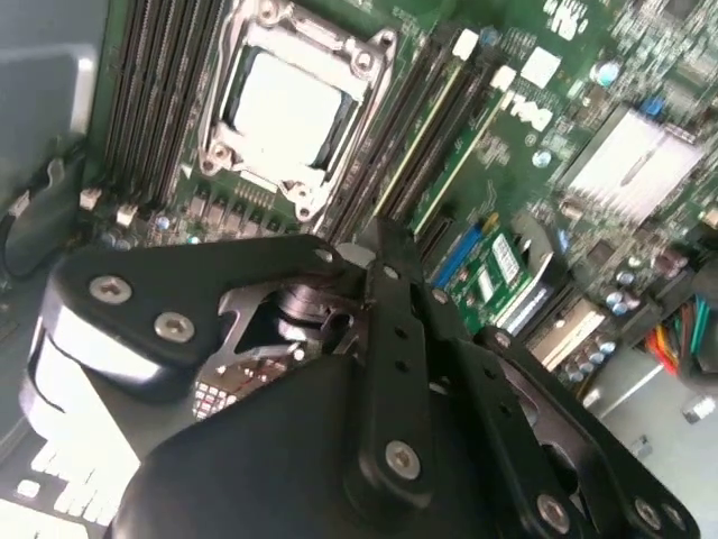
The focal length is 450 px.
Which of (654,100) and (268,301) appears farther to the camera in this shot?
(654,100)

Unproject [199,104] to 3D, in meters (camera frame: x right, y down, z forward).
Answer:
(-0.078, -0.080, 0.219)

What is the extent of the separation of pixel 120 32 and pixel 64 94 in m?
0.040

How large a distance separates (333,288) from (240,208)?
144 millimetres

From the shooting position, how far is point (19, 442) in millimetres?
195

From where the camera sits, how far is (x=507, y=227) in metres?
0.214

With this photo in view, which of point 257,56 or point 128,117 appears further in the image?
point 128,117

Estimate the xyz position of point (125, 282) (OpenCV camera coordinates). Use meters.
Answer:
(-0.041, 0.003, 0.077)

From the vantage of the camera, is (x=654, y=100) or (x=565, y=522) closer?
(x=565, y=522)

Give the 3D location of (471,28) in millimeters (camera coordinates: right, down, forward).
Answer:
(50, -103, 192)

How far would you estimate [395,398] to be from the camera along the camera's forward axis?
7.7 cm

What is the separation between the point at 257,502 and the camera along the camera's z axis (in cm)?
5.8

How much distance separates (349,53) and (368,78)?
13mm

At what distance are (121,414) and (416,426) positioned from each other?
4.7 cm

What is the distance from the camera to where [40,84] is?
0.188 meters

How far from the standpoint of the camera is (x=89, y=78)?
0.213 metres

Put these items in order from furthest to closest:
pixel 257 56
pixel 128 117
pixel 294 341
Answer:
pixel 128 117
pixel 257 56
pixel 294 341

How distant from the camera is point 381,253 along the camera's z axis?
141 millimetres

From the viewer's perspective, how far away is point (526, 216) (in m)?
0.203

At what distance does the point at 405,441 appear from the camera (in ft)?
0.225

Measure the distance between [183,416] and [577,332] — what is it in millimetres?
237

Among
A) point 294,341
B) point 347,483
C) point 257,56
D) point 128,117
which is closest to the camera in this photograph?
point 347,483

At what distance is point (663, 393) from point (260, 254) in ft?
0.781
